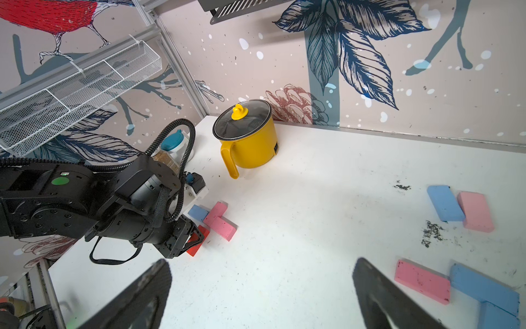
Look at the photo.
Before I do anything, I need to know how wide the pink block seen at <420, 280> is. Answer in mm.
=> 31 millimetres
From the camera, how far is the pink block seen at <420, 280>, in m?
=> 0.269 metres
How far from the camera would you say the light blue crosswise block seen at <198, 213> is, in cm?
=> 48.3 centimetres
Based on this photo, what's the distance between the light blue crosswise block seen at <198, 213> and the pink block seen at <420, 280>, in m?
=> 0.454 metres
